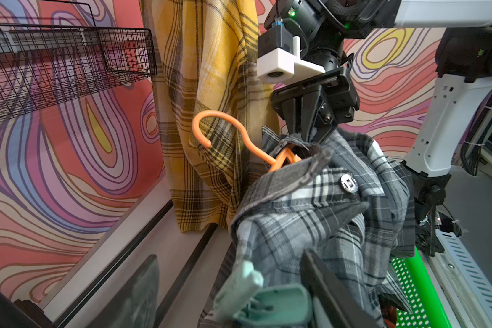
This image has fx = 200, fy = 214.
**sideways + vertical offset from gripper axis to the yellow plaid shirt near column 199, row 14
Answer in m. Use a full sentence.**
In the end effector's frame, pointing the fingers straight at the yellow plaid shirt near column 199, row 14 calls for a shift of 0.029 metres to the left and 0.123 metres up.

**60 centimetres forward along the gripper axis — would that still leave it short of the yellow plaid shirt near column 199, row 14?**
No

